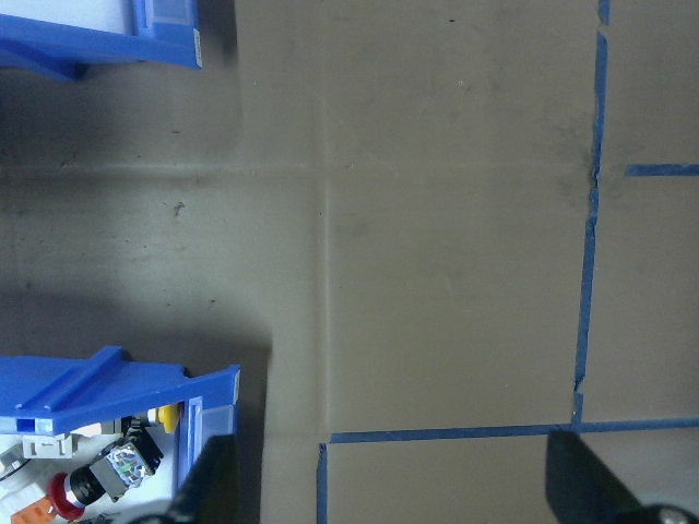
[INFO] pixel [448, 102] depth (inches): 17
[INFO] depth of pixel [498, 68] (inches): 17
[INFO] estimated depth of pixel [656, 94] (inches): 17
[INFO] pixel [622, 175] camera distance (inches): 17
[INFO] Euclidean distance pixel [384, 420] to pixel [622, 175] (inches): 12
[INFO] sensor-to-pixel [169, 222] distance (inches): 16
